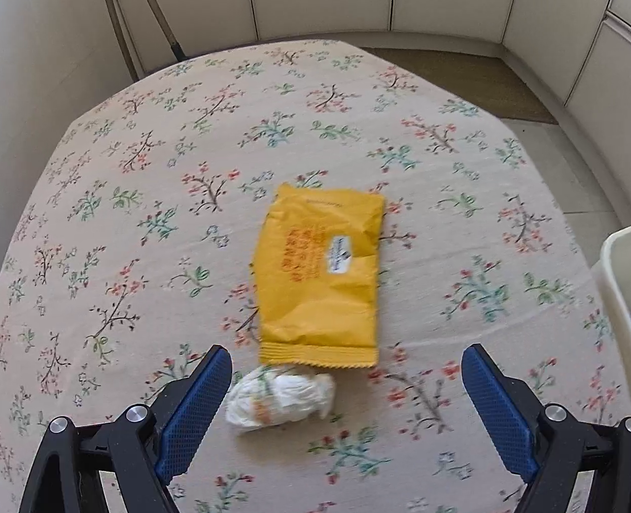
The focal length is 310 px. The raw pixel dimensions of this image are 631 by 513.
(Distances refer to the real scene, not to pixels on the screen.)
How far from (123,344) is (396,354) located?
0.19 meters

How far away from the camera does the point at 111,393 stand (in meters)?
0.17

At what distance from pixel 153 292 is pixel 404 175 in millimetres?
208

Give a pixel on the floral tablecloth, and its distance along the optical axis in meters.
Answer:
(146,189), 0.253 meters

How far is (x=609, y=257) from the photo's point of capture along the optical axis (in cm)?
17.6

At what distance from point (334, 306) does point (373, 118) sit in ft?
0.62

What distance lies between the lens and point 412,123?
26.3cm

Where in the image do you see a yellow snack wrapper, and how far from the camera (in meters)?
(321, 282), 0.177 meters

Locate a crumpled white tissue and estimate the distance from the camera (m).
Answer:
(280, 399), 0.139 m

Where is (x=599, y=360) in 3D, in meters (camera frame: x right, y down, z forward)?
(0.197, 0.072, 0.142)

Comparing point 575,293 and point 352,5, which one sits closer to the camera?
point 575,293

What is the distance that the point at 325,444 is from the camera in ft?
0.49

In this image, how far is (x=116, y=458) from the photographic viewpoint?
5.1cm

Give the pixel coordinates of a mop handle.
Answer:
(150, 1)

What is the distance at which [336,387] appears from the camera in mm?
164

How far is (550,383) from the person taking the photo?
0.14 meters

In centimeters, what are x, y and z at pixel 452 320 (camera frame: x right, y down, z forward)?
(8.2, 3.9, 17.4)

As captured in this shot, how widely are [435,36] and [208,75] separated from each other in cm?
84.7

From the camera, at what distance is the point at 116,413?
0.535 ft

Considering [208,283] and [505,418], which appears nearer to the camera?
[505,418]

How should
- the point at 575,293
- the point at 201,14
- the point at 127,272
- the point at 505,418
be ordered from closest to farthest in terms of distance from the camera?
the point at 505,418
the point at 575,293
the point at 127,272
the point at 201,14
